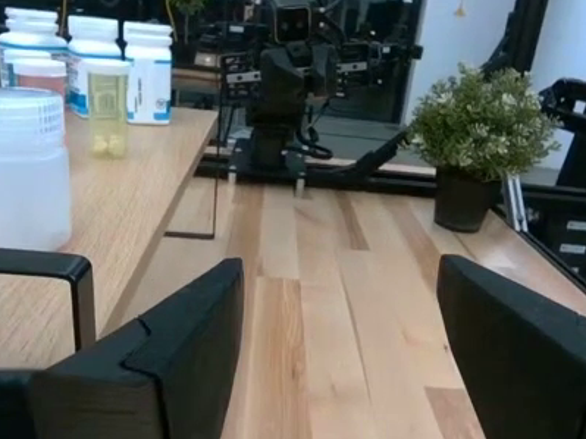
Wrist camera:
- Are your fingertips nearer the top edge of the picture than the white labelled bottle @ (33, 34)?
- No
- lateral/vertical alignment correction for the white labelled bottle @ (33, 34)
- 24.2cm left, 4.8cm up
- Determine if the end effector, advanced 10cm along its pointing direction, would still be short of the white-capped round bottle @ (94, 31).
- Yes
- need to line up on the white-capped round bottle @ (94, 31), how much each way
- 18.2cm left, 5.0cm up
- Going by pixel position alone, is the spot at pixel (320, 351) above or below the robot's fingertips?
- Below
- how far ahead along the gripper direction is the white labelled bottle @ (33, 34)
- Around 33.8cm
